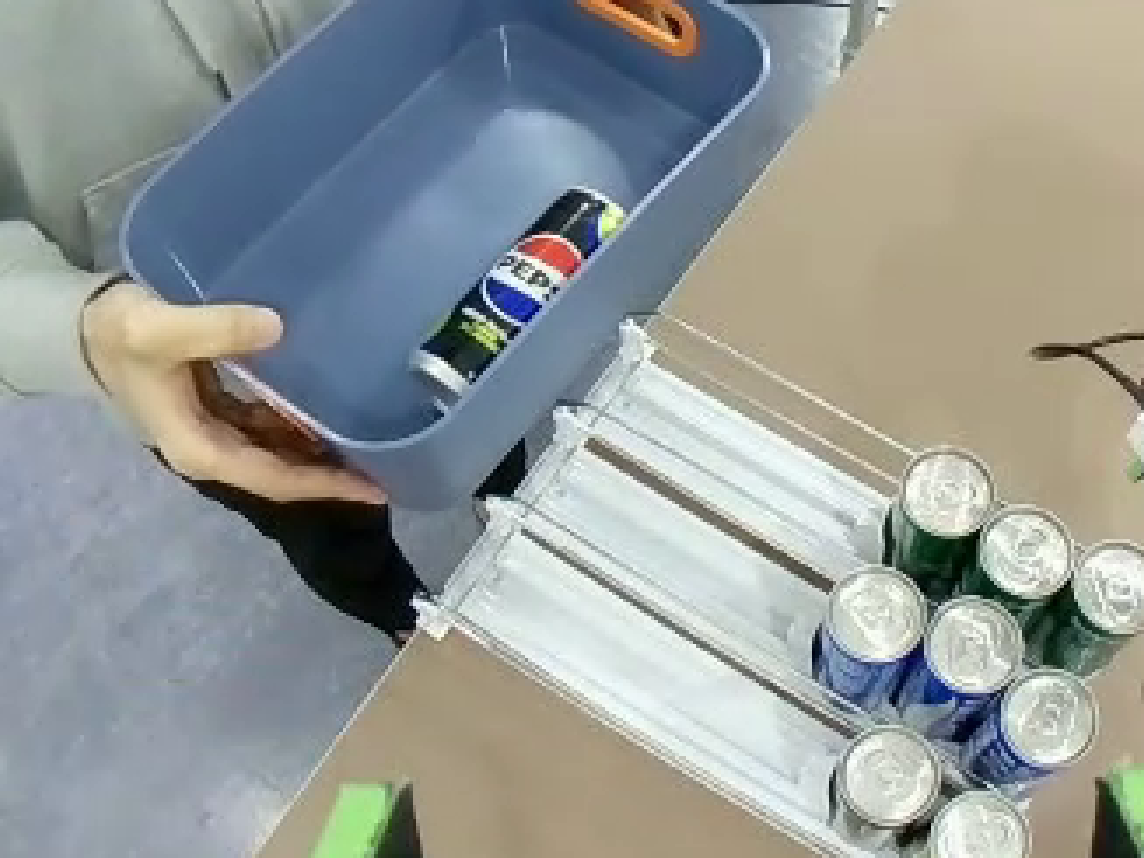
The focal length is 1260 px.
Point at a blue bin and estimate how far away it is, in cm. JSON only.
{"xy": [502, 75], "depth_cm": 67.8}
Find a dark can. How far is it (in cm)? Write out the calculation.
Location: (946, 495)
Edge pixels: (892, 503), (977, 537)
Size in pixels = √((977 - 892)² + (537 - 503)²) = 92 px
Actual size ≈ 4.8 cm
Distance from the camera = focal length · actual size / size in pixels = 1260 · 4.8 / 92 = 65.7 cm
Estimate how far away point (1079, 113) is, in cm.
95.0
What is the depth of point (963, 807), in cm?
60.6
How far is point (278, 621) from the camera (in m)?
1.674
